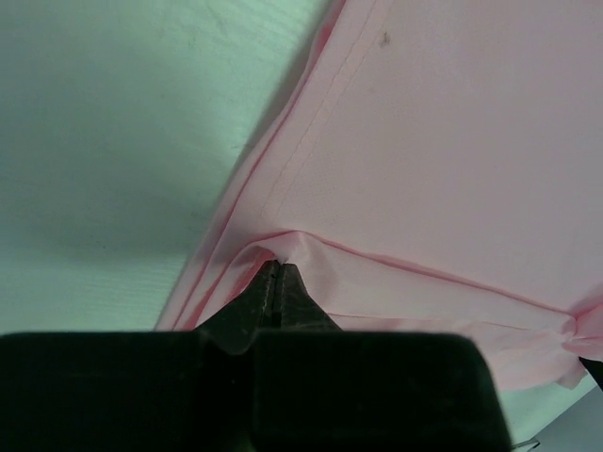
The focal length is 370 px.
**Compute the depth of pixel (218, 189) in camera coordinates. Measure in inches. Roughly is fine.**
5 in or so.

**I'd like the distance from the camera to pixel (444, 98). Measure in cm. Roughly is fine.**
About 15 cm.

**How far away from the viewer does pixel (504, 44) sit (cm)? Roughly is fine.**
About 14 cm from the camera.

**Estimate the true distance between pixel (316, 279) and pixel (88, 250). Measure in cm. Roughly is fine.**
approx 10 cm

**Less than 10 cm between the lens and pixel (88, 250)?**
no

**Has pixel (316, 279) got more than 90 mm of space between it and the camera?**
yes

